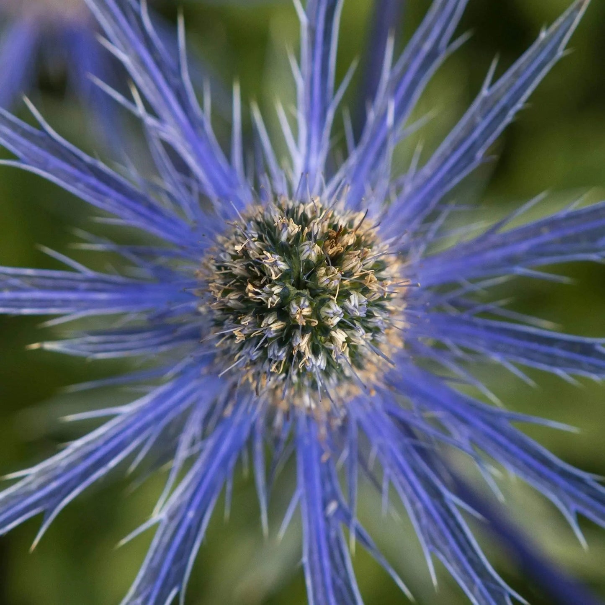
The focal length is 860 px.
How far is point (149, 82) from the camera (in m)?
0.083
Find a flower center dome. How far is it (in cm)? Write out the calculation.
Position in the image: (303, 302)
Endpoints: (248, 212), (357, 391)
Size in the image = √((357 − 248)² + (391 − 212)²) = 210 px
Physical size ≈ 2.0 cm
Distance = focal length × physical size / size in the image = 860 × 2.0 / 210 = 8.2 cm
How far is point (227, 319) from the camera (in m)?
0.083
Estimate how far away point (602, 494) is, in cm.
7.7
